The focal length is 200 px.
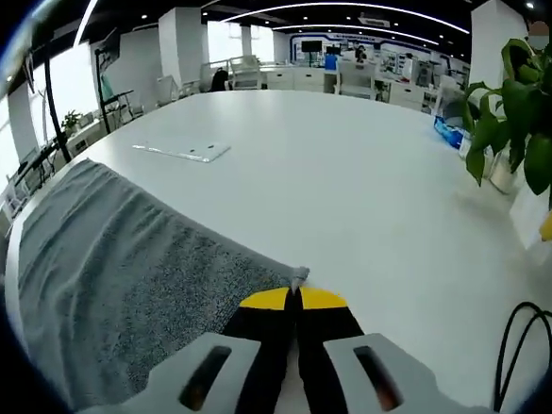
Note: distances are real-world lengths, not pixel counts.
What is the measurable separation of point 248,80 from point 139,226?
281.8cm

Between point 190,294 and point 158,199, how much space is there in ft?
0.46

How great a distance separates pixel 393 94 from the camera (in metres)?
1.68

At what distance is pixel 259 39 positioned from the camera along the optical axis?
4.82 meters

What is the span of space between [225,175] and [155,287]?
0.16 metres

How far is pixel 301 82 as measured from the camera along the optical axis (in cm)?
212.0

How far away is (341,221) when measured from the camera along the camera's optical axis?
0.17 metres

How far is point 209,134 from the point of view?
363 mm

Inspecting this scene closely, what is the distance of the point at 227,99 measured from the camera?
65.0cm

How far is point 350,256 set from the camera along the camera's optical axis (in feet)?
0.48

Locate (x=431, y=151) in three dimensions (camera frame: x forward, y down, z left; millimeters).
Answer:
(280, -102, -290)

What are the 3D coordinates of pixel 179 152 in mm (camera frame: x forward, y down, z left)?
(312, -93, 169)

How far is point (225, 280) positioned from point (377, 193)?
176 mm

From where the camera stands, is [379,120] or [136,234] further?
[379,120]

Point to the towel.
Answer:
(117, 261)

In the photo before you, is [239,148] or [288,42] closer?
[239,148]

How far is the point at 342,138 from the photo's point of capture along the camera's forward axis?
12.41 inches

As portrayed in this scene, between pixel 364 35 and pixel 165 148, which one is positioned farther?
pixel 364 35
